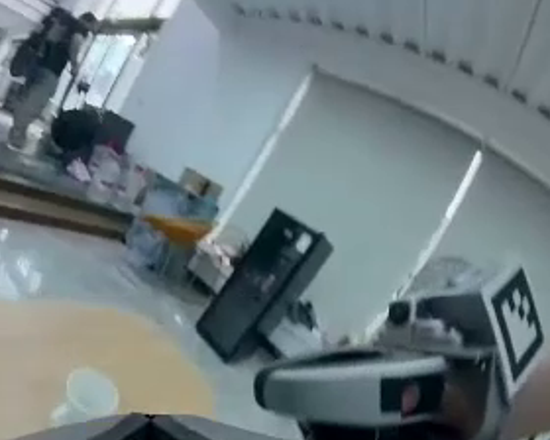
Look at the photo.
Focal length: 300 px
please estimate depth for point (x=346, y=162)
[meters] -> 3.25 m
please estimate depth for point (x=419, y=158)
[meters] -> 3.02 m
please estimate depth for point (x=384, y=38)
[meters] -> 2.95 m
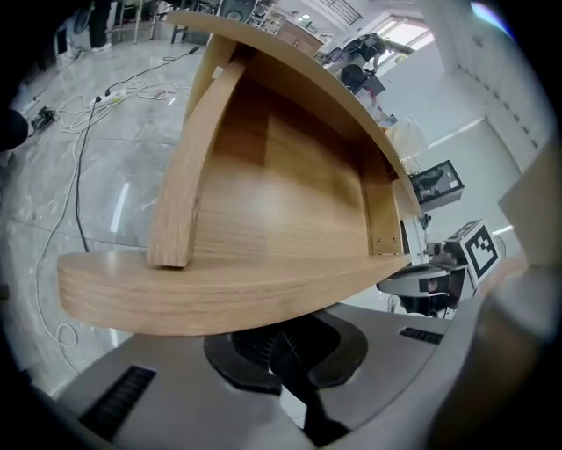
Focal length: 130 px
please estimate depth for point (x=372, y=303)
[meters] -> 0.89 m
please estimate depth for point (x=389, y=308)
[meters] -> 1.03 m
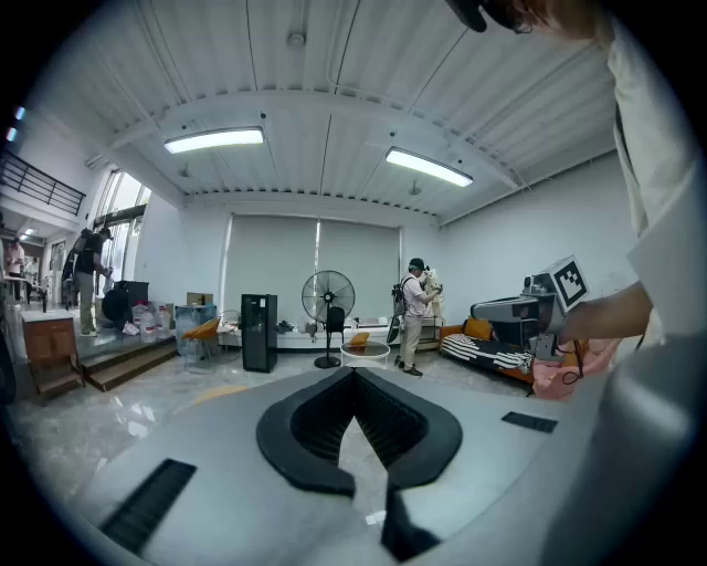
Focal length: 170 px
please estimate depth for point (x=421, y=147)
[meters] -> 1.75 m
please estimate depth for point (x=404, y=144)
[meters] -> 1.73 m
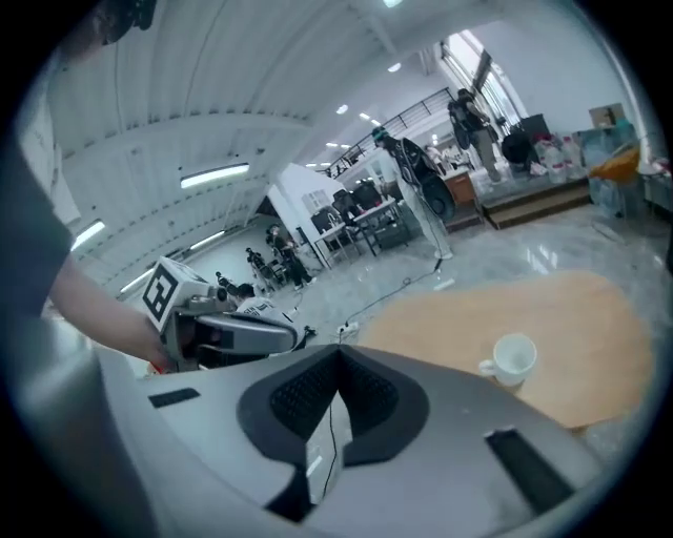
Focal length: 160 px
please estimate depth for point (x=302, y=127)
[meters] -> 2.51 m
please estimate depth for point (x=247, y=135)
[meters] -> 2.09 m
